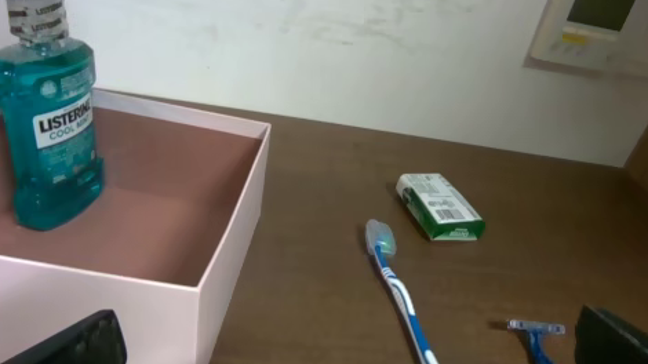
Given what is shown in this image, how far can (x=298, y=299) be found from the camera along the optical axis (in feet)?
1.094

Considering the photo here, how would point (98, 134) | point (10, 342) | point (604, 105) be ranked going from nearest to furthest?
1. point (10, 342)
2. point (98, 134)
3. point (604, 105)

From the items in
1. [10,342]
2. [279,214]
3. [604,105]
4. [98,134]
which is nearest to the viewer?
[10,342]

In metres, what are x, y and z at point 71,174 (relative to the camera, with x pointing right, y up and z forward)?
(-0.189, 0.006, 0.339)

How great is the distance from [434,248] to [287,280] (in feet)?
0.496

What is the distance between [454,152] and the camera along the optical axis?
0.626 m

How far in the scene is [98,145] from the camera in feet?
1.253

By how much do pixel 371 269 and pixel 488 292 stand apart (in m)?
0.103

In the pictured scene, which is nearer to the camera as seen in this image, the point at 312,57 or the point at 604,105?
the point at 312,57

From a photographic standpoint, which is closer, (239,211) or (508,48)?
(239,211)

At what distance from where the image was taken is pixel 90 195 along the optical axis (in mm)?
371

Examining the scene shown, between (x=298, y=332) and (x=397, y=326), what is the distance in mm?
74

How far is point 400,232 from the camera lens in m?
0.432

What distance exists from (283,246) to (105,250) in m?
0.136

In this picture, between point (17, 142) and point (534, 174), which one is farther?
point (534, 174)

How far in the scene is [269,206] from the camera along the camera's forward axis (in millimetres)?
428

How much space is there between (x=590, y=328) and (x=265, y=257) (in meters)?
0.299

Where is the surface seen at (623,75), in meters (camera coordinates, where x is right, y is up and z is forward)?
(0.429, 0.152, 0.617)

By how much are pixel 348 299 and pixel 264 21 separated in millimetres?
374

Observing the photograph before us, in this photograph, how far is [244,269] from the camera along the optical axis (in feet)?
1.150

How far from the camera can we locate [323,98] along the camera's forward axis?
616mm

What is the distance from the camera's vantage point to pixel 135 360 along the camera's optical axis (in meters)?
0.236

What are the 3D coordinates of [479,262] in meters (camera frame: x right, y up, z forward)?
(0.145, -0.075, 0.414)
